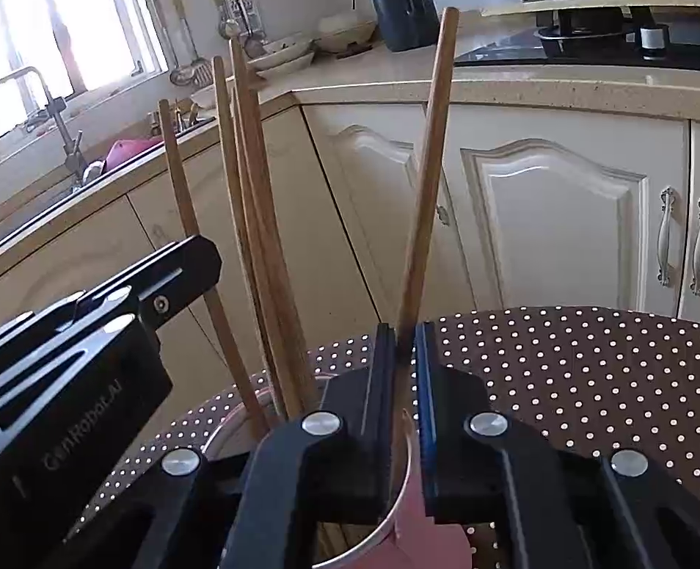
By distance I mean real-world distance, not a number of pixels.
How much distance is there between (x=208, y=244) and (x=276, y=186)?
889 millimetres

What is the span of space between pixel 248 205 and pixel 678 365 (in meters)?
0.26

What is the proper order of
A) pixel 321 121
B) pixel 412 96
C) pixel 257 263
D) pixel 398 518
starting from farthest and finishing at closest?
1. pixel 321 121
2. pixel 412 96
3. pixel 257 263
4. pixel 398 518

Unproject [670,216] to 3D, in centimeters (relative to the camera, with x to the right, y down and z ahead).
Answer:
(36.8, -6.8, 42.5)

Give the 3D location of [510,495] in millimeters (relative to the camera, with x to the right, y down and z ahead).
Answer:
(24, 35, 64)

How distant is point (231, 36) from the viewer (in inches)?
51.86

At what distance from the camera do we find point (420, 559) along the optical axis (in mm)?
130

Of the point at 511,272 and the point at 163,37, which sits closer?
the point at 511,272

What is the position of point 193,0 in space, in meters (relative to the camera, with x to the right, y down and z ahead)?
(-0.549, -0.901, 1.214)

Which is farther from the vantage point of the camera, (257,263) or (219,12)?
(219,12)

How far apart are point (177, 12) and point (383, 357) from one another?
1.52m

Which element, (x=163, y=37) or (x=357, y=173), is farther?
(x=163, y=37)

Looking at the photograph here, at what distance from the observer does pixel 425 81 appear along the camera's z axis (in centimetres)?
62.1

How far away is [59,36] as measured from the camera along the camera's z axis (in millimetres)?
1094

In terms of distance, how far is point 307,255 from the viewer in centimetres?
111.9

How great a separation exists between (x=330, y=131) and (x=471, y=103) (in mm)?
420

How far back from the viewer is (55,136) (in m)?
1.12

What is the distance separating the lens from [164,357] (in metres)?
0.98

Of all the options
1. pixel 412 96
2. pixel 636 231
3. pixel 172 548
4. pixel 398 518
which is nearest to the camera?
pixel 172 548

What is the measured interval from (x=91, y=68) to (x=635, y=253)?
1.57 metres

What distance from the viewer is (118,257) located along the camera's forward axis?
0.85 m

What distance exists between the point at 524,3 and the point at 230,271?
80.2 centimetres

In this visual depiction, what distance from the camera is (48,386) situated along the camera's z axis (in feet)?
0.25
